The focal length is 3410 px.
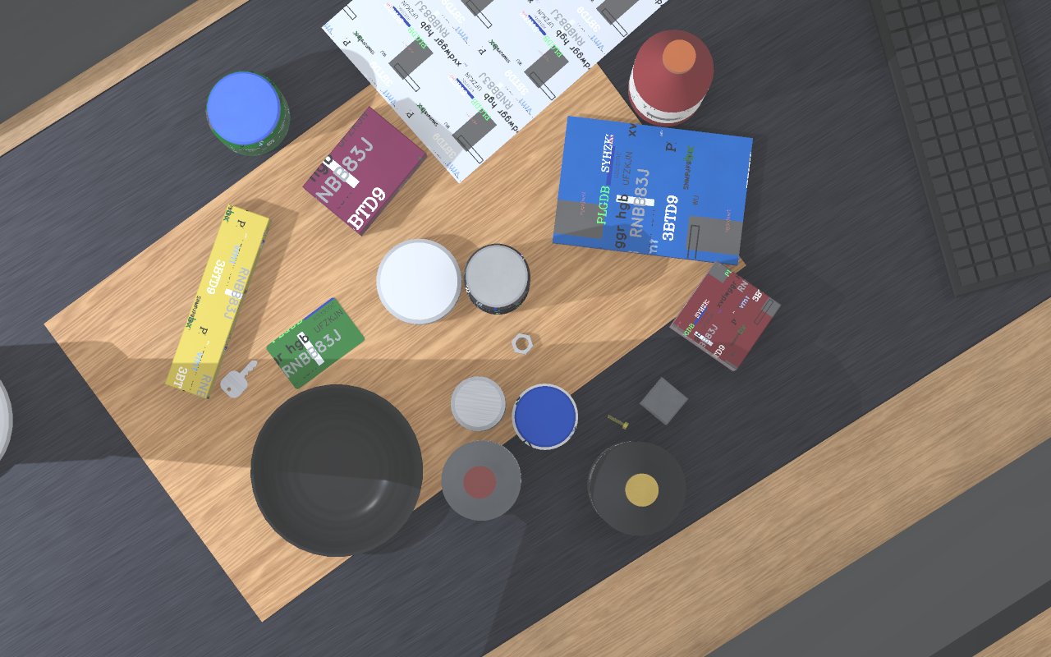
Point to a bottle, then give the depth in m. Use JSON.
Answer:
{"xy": [670, 77], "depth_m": 3.183}

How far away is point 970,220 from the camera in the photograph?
341.0 cm

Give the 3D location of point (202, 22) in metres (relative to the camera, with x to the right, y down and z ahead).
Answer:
(-0.400, -0.379, 4.219)

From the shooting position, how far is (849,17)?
343.4cm

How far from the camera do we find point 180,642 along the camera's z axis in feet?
11.197

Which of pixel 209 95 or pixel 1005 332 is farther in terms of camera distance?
pixel 1005 332

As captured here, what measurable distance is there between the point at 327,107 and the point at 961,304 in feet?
2.191

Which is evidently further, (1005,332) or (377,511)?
(1005,332)

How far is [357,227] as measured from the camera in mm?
3379

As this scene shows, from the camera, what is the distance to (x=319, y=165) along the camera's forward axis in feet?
11.096

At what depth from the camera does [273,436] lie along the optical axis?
3.394 meters

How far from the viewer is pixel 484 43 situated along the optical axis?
11.254 ft

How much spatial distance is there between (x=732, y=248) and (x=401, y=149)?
1.131 feet

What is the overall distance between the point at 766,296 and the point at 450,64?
1.303ft

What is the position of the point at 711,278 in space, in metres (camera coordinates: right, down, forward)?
(0.184, -0.049, 3.361)

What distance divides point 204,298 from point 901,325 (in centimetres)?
69.8

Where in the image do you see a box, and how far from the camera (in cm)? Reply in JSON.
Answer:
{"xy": [218, 301], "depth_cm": 338.7}

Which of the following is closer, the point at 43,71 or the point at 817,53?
the point at 817,53

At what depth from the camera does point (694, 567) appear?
13.775 feet
